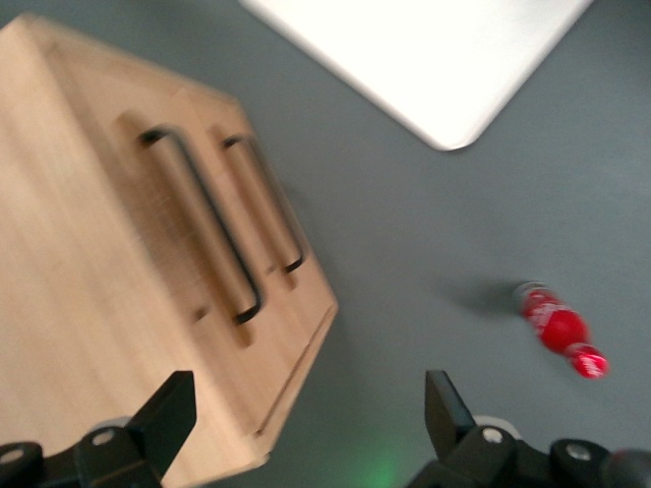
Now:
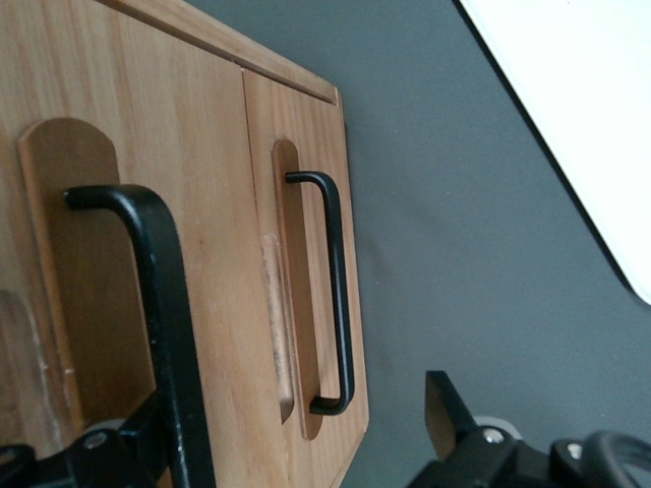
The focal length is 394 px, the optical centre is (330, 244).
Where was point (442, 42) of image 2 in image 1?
[287, 46]
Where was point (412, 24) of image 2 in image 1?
[265, 42]
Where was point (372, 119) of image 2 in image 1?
[264, 106]
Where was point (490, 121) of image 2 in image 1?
[331, 82]
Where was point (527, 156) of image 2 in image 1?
[359, 94]
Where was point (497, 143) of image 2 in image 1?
[340, 93]
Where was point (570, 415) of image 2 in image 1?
[447, 236]
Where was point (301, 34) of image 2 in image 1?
[199, 70]
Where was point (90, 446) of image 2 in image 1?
on the gripper
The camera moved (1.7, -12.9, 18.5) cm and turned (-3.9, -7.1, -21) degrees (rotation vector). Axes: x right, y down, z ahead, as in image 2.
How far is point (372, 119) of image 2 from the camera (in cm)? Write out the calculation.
Same point in image 1: (264, 106)
Lens distortion: small
Without the rotation = (264, 106) rotated by (3.9, 7.1, 21) degrees = (371, 70)
Disparity in y = 70 - 119 = -49 px
Pixels from centre = 70 - 244 = -174 px
Depth = (focal length × move down - pixels from centre × move ahead) / disparity = (394 × (-12.9) - (-174) × 18.5) / (-49) = (-5082.6 - (-3219)) / (-49) = -1863.6 / (-49) = 38.0 cm
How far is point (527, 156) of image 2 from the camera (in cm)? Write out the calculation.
Same point in image 1: (359, 94)
Lens distortion: small
Without the rotation = (359, 94) rotated by (3.9, 7.1, 21) degrees = (469, 89)
Disparity in y = 89 - 156 = -67 px
Pixels from centre = 89 - 244 = -155 px
Depth = (focal length × move down - pixels from centre × move ahead) / disparity = (394 × (-12.9) - (-155) × 18.5) / (-67) = (-5082.6 - (-2867.5)) / (-67) = -2215.1 / (-67) = 33.1 cm
